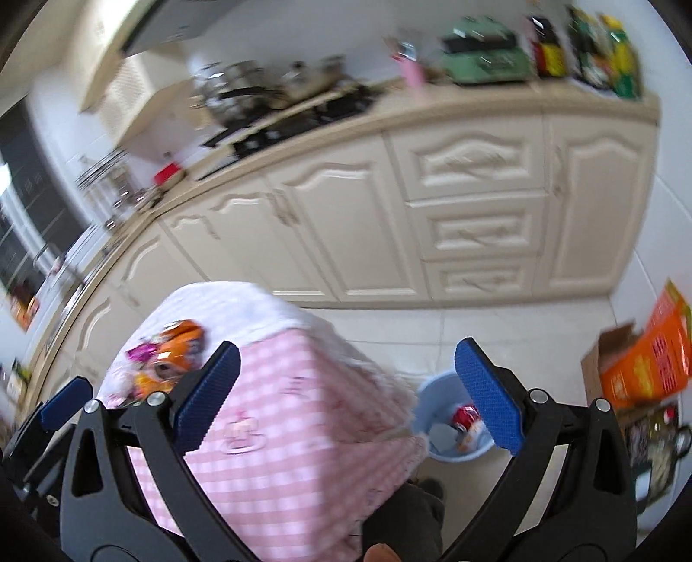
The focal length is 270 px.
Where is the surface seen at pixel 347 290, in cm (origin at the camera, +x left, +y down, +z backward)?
(0.5, 9.9, -112.3)

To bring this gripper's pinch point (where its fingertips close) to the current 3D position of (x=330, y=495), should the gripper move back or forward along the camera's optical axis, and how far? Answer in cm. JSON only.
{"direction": "forward", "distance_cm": 2.9}

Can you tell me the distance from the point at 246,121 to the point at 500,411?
105.3cm

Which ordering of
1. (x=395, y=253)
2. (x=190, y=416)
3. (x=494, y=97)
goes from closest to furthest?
(x=190, y=416) → (x=494, y=97) → (x=395, y=253)

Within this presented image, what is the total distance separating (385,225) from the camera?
0.811 metres

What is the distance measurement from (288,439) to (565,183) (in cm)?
79.5

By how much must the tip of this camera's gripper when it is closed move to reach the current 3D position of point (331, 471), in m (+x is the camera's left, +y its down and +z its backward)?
(0.015, 0.132, -0.043)

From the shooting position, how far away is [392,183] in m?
0.697

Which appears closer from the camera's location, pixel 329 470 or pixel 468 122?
pixel 329 470

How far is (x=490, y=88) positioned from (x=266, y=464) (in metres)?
0.845

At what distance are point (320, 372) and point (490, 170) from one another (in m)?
0.613

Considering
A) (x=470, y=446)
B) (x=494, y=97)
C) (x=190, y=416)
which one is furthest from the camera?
(x=470, y=446)

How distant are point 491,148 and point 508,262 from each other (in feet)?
1.311

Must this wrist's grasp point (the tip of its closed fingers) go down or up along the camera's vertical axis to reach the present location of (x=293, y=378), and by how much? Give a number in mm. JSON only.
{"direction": "down", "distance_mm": 76}

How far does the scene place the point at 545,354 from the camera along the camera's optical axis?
742 millimetres

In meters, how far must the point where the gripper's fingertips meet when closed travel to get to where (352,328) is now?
1.081

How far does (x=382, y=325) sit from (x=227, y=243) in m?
0.779

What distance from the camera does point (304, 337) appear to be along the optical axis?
11.38 inches

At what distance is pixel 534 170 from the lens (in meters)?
0.523

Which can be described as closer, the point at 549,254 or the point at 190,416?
the point at 190,416

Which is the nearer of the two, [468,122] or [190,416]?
[190,416]

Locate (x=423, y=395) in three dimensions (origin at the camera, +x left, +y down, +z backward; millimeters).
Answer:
(-199, 343, -633)

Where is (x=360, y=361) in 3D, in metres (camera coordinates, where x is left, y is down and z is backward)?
(-0.018, 0.132, -0.357)

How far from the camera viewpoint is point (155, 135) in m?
1.413

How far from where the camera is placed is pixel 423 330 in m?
1.041

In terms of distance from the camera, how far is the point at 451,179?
2.071 ft

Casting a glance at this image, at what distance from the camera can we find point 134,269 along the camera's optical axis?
1.005 m
